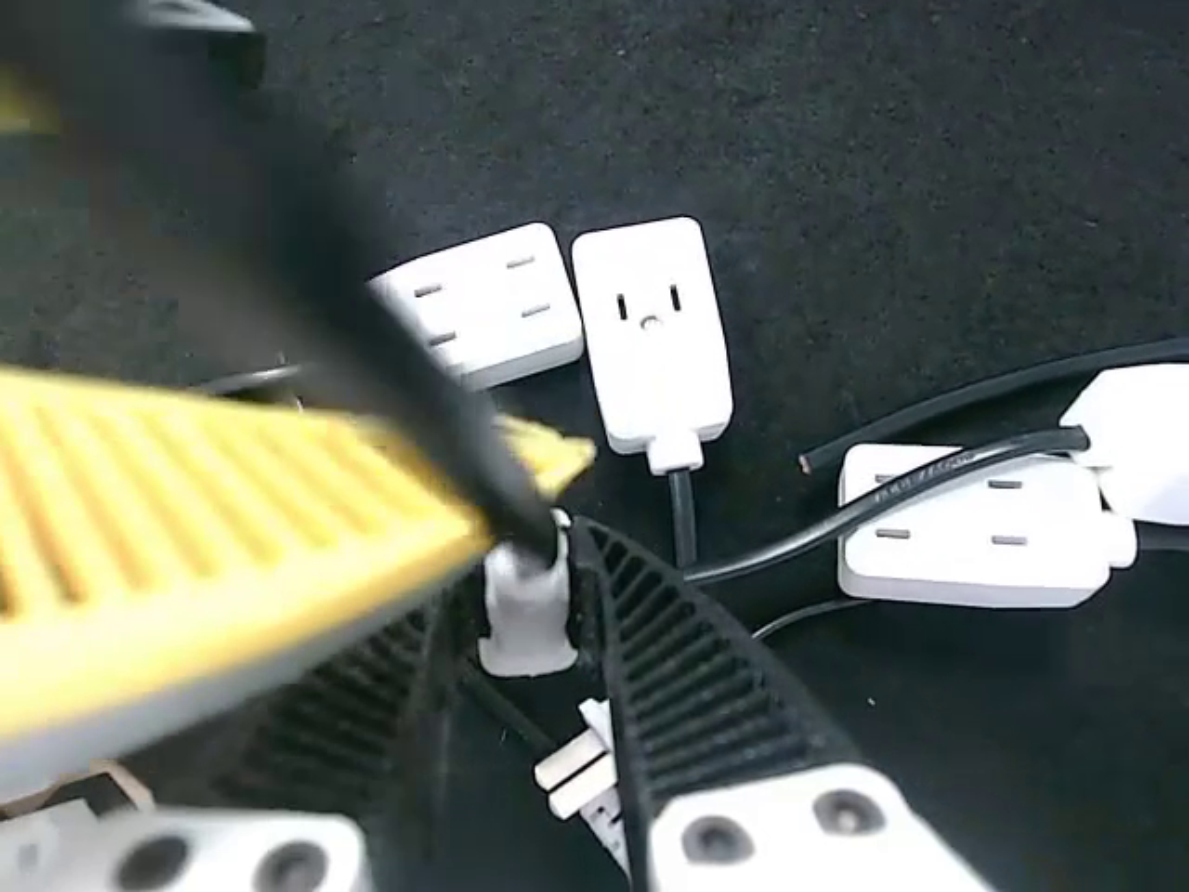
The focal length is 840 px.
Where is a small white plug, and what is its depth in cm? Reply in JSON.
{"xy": [526, 599], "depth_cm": 12.4}
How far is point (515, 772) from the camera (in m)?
0.180
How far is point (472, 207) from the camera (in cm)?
20.5
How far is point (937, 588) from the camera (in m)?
0.166
